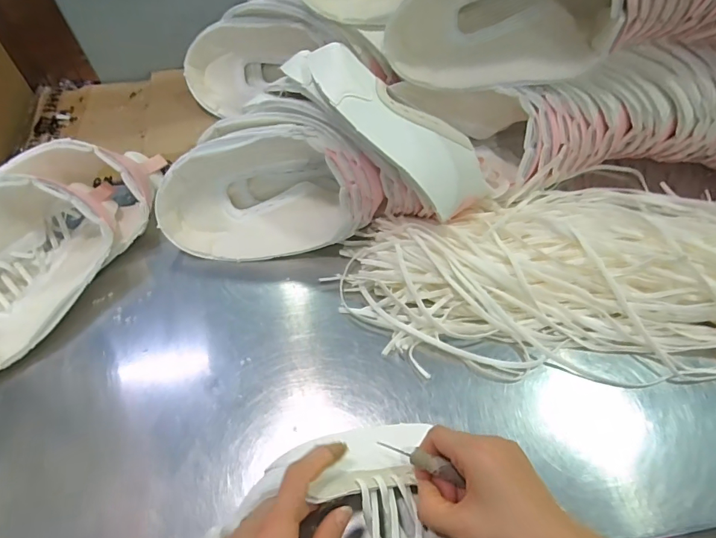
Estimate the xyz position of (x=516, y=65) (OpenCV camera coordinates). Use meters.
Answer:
(0.173, -0.223, 0.473)

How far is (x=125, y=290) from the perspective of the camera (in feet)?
1.61

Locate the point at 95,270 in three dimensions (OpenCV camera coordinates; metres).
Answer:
(-0.284, 0.002, 0.468)

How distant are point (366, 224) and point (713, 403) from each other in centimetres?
38.0

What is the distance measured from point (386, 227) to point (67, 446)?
382mm

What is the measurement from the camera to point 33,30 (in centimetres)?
62.6

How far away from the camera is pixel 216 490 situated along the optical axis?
1.237 ft

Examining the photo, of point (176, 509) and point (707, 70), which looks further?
point (707, 70)

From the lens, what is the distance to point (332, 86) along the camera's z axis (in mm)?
406

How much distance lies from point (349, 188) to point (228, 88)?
32.0 centimetres

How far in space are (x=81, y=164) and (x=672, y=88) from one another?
0.70 m

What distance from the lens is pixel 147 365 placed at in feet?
1.45

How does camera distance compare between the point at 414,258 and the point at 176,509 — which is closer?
the point at 176,509

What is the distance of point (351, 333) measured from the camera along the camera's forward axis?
45.5 cm

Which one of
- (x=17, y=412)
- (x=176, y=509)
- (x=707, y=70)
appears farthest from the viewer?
(x=707, y=70)

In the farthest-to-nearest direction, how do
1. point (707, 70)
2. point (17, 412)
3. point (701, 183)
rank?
point (701, 183), point (707, 70), point (17, 412)

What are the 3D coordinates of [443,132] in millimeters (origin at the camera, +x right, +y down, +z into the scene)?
(88, -140, 444)

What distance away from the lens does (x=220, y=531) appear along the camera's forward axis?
30.1 cm

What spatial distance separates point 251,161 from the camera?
1.634 feet

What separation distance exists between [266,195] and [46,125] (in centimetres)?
37.7

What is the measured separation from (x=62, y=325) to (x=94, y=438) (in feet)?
0.43

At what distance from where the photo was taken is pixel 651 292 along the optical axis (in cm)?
44.2
